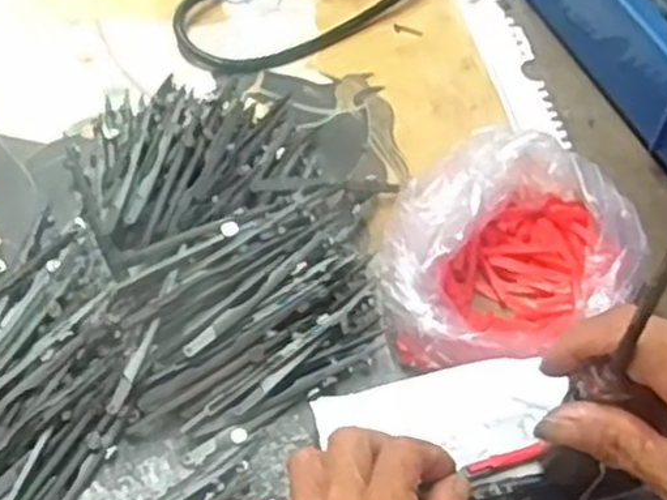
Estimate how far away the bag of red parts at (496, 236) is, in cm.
46.8
